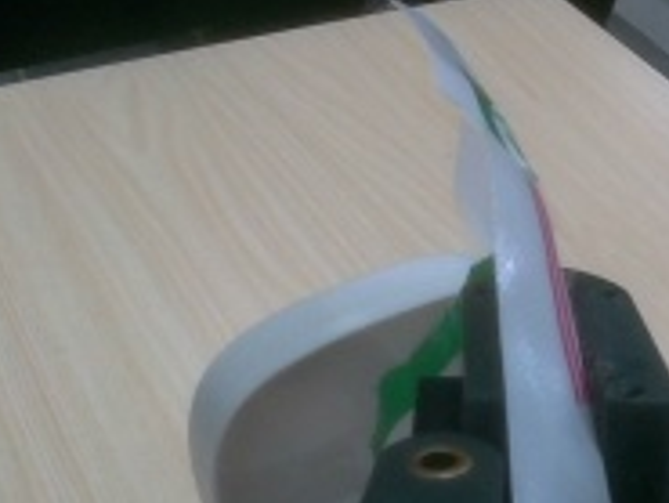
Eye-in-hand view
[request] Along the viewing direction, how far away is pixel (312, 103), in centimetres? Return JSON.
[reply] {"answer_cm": 48.6}
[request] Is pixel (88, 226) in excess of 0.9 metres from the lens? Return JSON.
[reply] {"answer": false}
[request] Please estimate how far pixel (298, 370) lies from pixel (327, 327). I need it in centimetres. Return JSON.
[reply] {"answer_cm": 0.9}
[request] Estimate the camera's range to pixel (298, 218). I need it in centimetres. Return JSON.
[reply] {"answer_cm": 41.9}
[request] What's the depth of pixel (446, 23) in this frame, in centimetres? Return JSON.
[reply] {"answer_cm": 56.4}
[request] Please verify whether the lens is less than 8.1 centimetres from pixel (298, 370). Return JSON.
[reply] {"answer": false}
